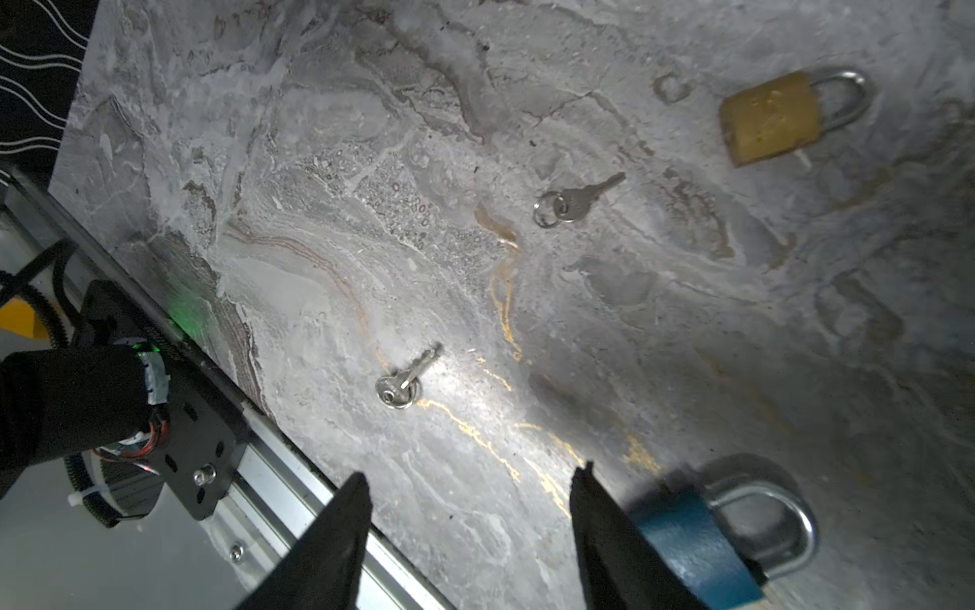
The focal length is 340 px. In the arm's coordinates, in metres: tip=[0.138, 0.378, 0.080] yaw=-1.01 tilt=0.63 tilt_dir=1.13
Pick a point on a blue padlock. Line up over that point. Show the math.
Blue padlock: at (678, 526)
Where the gripper would land: (523, 417)
Error right in the picture: about 0.061 m
Error up in the picture: about -0.030 m
Picture right, in the arm's axes = (cos(yaw), sin(yaw)) = (cos(-1.01), sin(-1.01)) = (0.532, -0.847)
Picture up, in the arm's axes = (-sin(yaw), cos(yaw)) = (0.847, 0.532)
Move = error right * picture right + error up * picture up = 0.061 * (0.532, -0.847) + (-0.030) * (0.847, 0.532) = (0.007, -0.068) m
New position = tip + move = (0.138, 0.378) + (0.007, -0.068) = (0.145, 0.310) m
Length of the move = sqrt(0.007^2 + (-0.068)^2) = 0.068 m
Lined up to begin with (within 0.02 m)? 0.068 >= 0.02, so no
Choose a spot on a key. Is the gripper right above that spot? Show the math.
Key: at (397, 388)
Where the gripper would land: (523, 417)
Error right in the picture: about -0.066 m
Error up in the picture: about 0.010 m
Picture right, in the arm's axes = (cos(yaw), sin(yaw)) = (cos(-1.01), sin(-1.01)) = (0.532, -0.847)
Picture up, in the arm's axes = (-sin(yaw), cos(yaw)) = (0.847, 0.532)
Move = error right * picture right + error up * picture up = -0.066 * (0.532, -0.847) + 0.010 * (0.847, 0.532) = (-0.027, 0.061) m
New position = tip + move = (0.138, 0.378) + (-0.027, 0.061) = (0.111, 0.439) m
Length of the move = sqrt((-0.027)^2 + 0.061^2) = 0.067 m
Lined up (within 0.02 m)? 0.067 >= 0.02, so no
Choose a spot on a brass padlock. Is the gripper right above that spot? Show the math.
Brass padlock: at (773, 121)
Where the gripper would land: (523, 417)
Error right in the picture: about 0.095 m
Error up in the picture: about 0.109 m
Picture right, in the arm's axes = (cos(yaw), sin(yaw)) = (cos(-1.01), sin(-1.01)) = (0.532, -0.847)
Picture up, in the arm's axes = (-sin(yaw), cos(yaw)) = (0.847, 0.532)
Move = error right * picture right + error up * picture up = 0.095 * (0.532, -0.847) + 0.109 * (0.847, 0.532) = (0.143, -0.022) m
New position = tip + move = (0.138, 0.378) + (0.143, -0.022) = (0.281, 0.356) m
Length of the move = sqrt(0.143^2 + (-0.022)^2) = 0.145 m
Lined up (within 0.02 m)? 0.145 >= 0.02, so no
